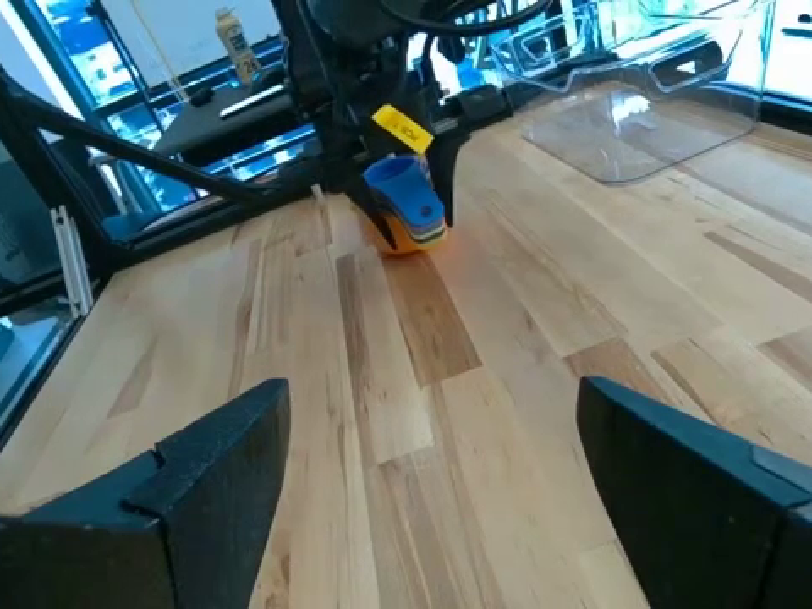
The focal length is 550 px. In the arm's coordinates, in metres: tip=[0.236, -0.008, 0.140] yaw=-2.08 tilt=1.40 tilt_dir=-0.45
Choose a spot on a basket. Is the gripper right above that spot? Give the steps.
Basket: at (648, 102)
Where the gripper would land: below the image
Error right in the image: about 0.191 m
Error up in the image: about 0.396 m
Image right, in the arm's axes = (cos(yaw), sin(yaw)) = (cos(-2.08), sin(-2.08)) = (-0.487, -0.873)
Image up, in the arm's axes = (-sin(yaw), cos(yaw)) = (0.873, -0.487)
Move = error right * image right + error up * image up = 0.191 * (-0.487, -0.873) + 0.396 * (0.873, -0.487) = (0.253, -0.360) m
Target = tip + move = (0.236, -0.008) + (0.253, -0.360) = (0.489, -0.368) m
Length of the move = sqrt(0.253^2 + (-0.360)^2) = 0.440 m
Lined up (within 0.02 m)? 0.440 >= 0.02, so no
